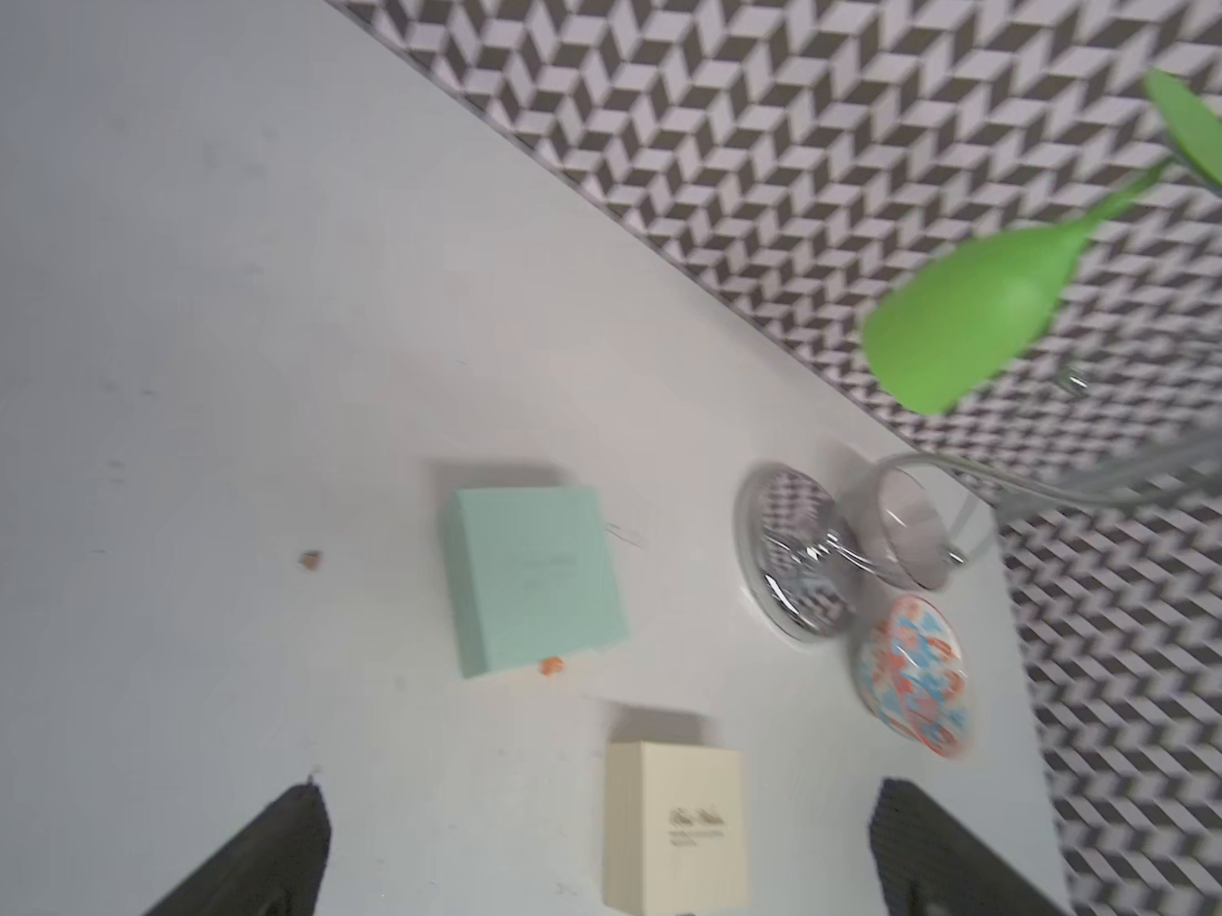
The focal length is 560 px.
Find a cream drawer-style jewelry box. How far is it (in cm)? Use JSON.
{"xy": [675, 832], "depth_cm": 32.5}
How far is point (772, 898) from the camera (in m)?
0.381
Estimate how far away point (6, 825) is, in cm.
21.2
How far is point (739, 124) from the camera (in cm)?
49.5
